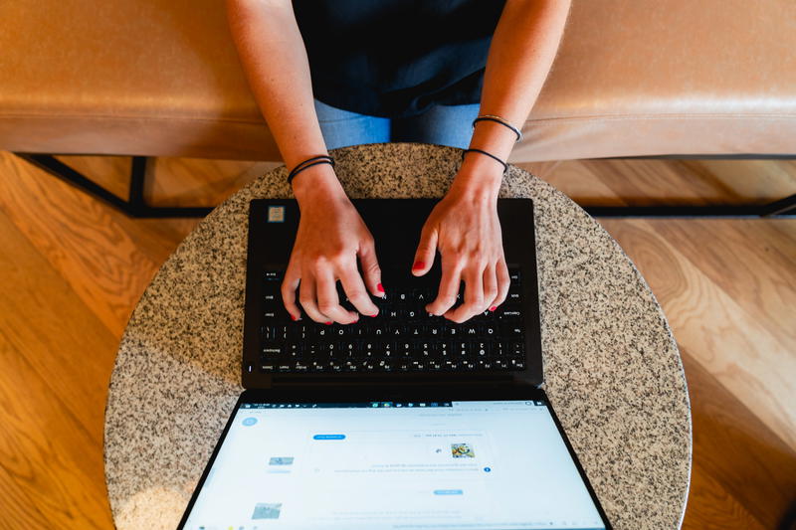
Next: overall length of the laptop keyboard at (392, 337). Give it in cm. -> Around 26.2 cm
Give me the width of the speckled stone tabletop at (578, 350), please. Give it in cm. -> Around 57.6 cm
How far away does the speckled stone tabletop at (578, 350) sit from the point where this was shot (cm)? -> Around 56.5 cm
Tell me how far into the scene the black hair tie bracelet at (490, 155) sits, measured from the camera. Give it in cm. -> Around 58.6 cm
